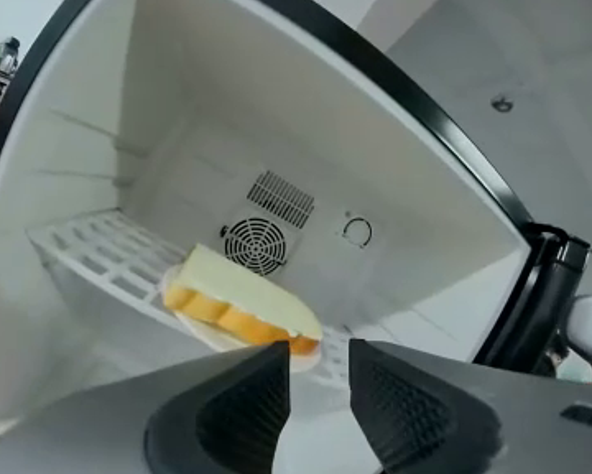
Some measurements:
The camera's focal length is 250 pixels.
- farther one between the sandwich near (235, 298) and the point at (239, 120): point at (239, 120)
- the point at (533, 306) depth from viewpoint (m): 0.154
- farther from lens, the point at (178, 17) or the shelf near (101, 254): shelf near (101, 254)
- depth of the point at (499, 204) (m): 0.152
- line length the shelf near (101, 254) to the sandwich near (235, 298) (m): 0.118
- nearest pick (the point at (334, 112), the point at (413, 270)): point at (334, 112)
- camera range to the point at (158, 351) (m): 0.318
